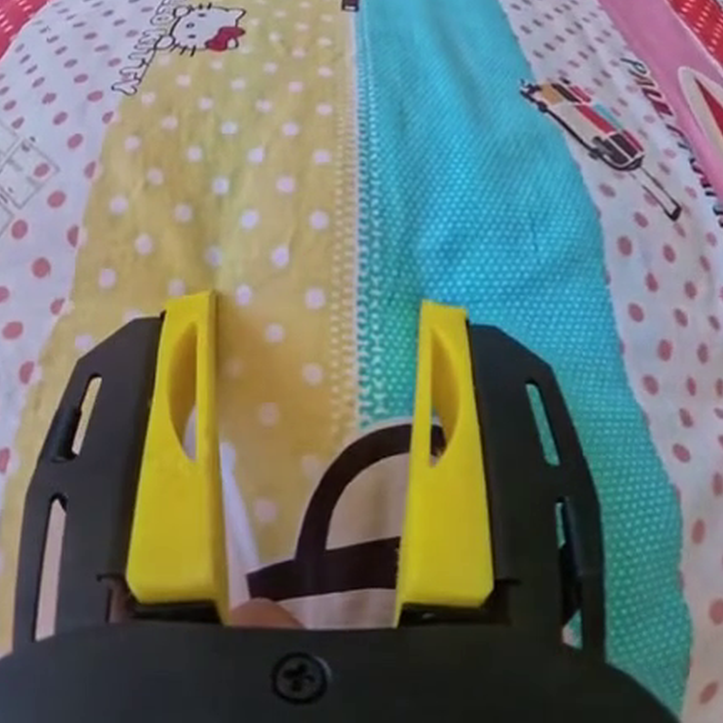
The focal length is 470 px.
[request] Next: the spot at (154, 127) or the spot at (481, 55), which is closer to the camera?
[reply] the spot at (154, 127)
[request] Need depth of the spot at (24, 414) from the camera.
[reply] 0.147 m
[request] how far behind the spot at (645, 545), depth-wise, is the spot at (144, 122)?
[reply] 0.052 m
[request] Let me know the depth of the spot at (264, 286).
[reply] 0.178 m
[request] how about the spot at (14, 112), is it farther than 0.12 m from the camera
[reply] yes
